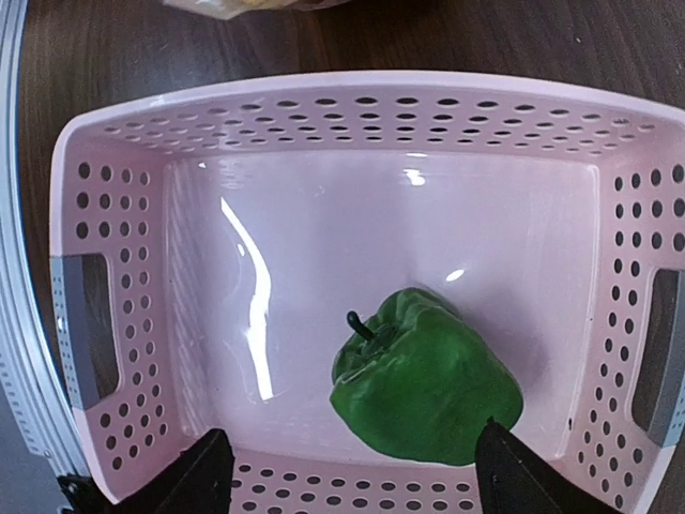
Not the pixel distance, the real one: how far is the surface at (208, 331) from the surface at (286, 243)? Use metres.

Roughly 0.076 metres.

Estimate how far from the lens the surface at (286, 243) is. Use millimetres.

Roughly 201 millimetres.

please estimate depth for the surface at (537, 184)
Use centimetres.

Roughly 18.0 centimetres.

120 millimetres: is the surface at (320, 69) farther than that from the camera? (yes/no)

Yes.

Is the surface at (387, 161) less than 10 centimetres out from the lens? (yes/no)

No.

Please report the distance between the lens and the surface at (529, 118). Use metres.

Roughly 0.125 metres.

